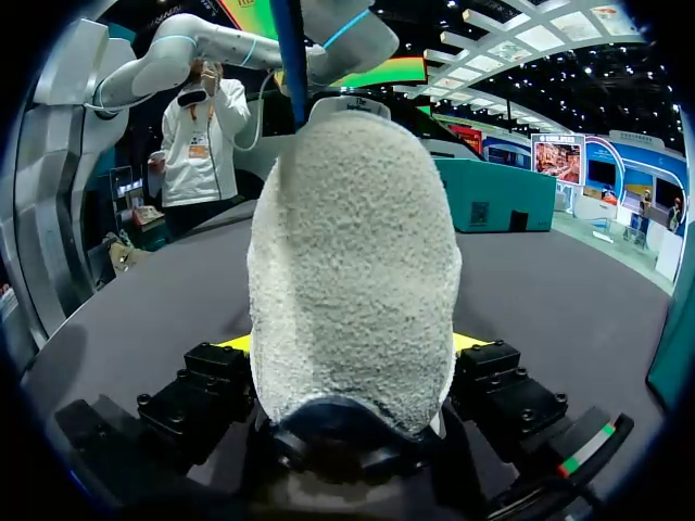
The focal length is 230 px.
How far into the scene is pixel [532, 194], counting from the camera in millimeters? Answer in JSON. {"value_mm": 383}
Tell me if pixel [476, 94] is beyond 10000 mm from the camera. Answer in JSON. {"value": false}
What's the camera depth reading for pixel [299, 357] in millimeters? Answer in JSON. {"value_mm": 53}
Is pixel [274, 157] in excess of 4000 mm from the lens? Answer in JSON. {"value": false}
Need depth of pixel [218, 353] from the camera. In millimeters, please. Answer in JSON. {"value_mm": 72}
